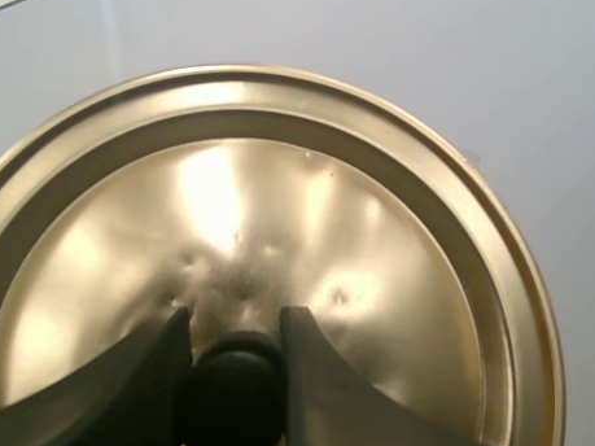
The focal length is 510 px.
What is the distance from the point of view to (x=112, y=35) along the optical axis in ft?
1.11

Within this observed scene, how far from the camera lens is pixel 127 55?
341 millimetres

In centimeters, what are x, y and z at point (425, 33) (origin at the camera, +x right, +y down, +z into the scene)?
(9.5, -14.1, 37.0)

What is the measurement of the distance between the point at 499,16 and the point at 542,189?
0.14 meters

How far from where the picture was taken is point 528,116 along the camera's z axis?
0.38 m

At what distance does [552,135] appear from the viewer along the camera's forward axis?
387mm

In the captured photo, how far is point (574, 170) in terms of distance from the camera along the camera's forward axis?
389mm

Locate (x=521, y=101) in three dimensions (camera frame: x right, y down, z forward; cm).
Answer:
(17.0, -9.2, 38.2)

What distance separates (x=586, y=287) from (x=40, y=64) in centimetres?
43.6

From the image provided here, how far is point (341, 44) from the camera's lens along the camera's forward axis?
1.189 feet

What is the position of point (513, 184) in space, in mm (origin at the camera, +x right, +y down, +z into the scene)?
(164, -29, 384)

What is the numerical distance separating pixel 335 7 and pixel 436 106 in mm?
104

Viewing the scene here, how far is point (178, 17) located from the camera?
0.34m

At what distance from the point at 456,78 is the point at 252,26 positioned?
15.6 centimetres

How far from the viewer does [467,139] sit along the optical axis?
37.8 cm

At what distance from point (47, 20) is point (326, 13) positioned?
19.4 cm

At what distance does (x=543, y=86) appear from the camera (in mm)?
384
